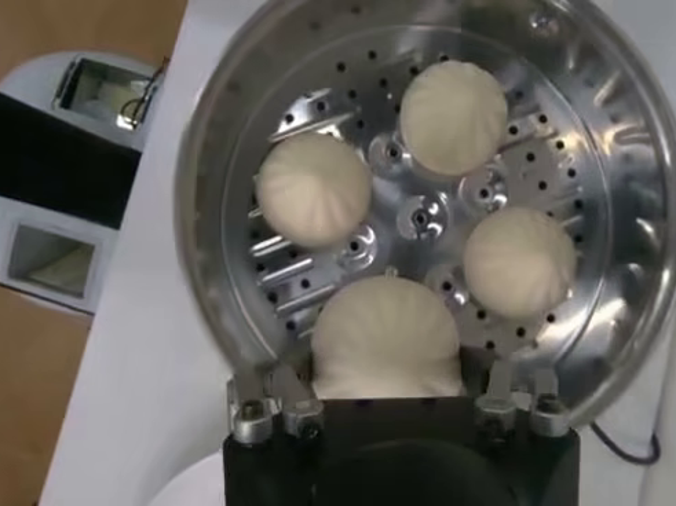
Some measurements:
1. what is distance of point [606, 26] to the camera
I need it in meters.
0.254 meters
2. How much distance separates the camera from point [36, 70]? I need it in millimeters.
1056 millimeters
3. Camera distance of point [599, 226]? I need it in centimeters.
30.8 centimeters
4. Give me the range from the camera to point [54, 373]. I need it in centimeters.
123.0 centimeters
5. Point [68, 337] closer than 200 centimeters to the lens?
Yep
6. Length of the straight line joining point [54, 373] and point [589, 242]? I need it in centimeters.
133.7 centimeters
